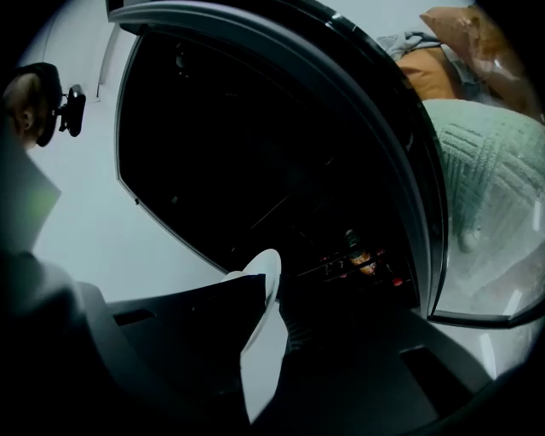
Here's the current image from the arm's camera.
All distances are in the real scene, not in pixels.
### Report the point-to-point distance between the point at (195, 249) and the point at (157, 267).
192 millimeters.

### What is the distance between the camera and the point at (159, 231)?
487 millimeters.

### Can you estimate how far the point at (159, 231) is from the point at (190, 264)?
215 millimeters.

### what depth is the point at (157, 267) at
408 millimeters.

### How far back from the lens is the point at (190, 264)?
513 millimeters.

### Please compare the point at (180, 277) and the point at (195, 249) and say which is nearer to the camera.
The point at (180, 277).

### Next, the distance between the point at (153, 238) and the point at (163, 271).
158 millimeters.

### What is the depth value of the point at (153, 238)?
454 millimeters.

